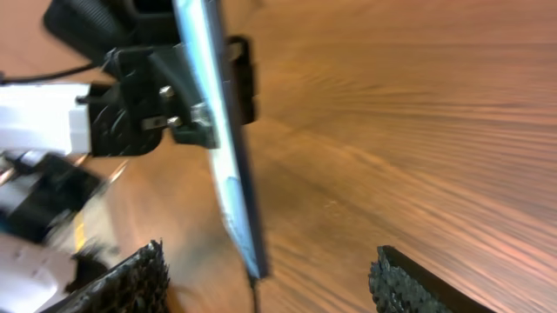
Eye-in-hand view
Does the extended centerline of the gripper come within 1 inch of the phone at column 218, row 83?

No

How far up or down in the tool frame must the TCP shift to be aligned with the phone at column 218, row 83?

5.0 centimetres up

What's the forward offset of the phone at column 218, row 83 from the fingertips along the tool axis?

Roughly 4.6 centimetres

